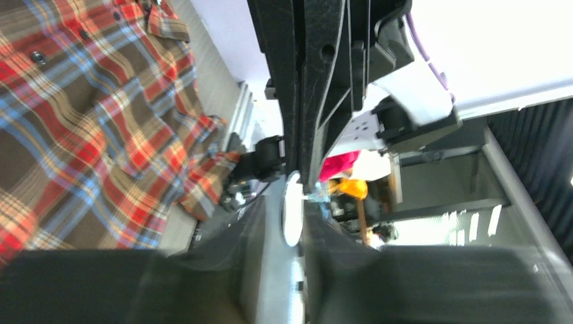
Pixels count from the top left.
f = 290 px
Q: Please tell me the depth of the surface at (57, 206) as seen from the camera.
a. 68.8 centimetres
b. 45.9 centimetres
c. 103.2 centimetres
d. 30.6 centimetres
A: d. 30.6 centimetres
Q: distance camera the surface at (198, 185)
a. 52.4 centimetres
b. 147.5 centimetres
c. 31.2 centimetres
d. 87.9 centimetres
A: a. 52.4 centimetres
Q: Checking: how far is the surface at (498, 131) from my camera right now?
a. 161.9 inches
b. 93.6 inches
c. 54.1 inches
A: a. 161.9 inches
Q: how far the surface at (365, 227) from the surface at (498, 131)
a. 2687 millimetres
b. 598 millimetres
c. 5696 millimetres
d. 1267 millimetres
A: a. 2687 millimetres
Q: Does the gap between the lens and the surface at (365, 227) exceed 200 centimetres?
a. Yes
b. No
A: a. Yes
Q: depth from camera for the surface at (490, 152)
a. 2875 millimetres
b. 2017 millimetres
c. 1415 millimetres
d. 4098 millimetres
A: d. 4098 millimetres
